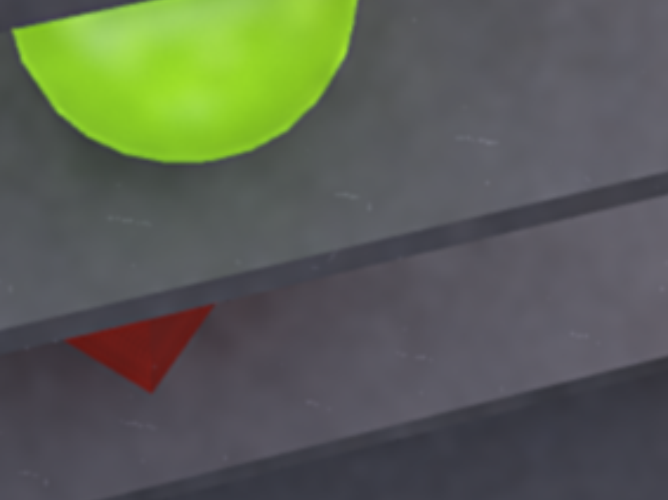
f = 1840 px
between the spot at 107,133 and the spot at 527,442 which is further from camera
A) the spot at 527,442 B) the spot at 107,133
A) the spot at 527,442

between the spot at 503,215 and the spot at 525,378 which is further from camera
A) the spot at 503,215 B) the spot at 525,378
B) the spot at 525,378

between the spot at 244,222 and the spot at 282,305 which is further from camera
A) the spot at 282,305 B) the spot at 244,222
A) the spot at 282,305

